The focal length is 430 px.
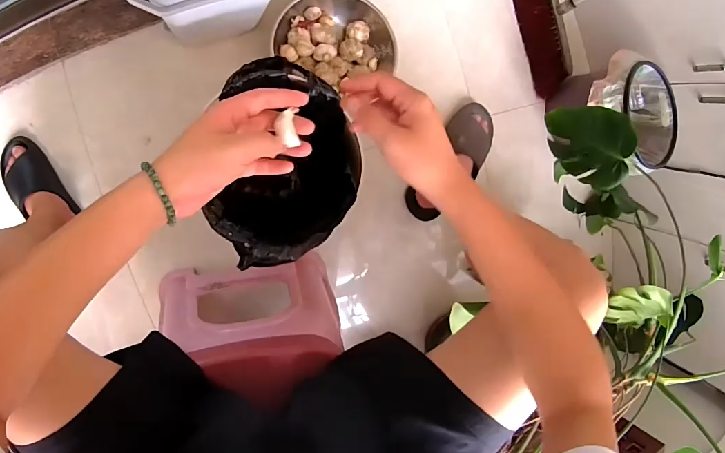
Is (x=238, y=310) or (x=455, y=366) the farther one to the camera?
(x=238, y=310)

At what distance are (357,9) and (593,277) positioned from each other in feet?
2.177

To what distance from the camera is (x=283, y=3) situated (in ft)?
2.480

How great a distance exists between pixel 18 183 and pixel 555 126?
102.6 cm

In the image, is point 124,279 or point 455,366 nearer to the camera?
point 455,366

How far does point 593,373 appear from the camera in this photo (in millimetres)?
328

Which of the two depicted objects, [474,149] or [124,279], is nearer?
[124,279]

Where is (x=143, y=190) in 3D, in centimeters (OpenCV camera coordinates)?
(-16.0, -2.8, 28.3)

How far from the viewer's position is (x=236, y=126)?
13.11 inches

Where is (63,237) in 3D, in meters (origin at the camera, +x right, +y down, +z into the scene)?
(-0.206, 0.007, 0.242)

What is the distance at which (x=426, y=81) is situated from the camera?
2.837 ft

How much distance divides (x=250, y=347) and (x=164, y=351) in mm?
121

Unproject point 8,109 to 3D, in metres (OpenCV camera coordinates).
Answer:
(-0.685, -0.244, 0.598)

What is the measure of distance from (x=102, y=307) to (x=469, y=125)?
0.831 meters

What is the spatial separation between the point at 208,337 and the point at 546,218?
87.7cm

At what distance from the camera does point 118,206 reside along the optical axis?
0.270 metres

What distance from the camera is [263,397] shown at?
18.64 inches

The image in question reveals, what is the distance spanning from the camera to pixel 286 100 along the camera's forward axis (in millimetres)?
362

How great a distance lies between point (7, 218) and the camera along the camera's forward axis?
1.966 ft

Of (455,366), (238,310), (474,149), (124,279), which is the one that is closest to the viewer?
(455,366)

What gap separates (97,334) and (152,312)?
0.443 ft

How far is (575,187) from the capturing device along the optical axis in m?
1.038

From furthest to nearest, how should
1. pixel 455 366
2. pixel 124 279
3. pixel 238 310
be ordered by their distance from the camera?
pixel 124 279
pixel 238 310
pixel 455 366
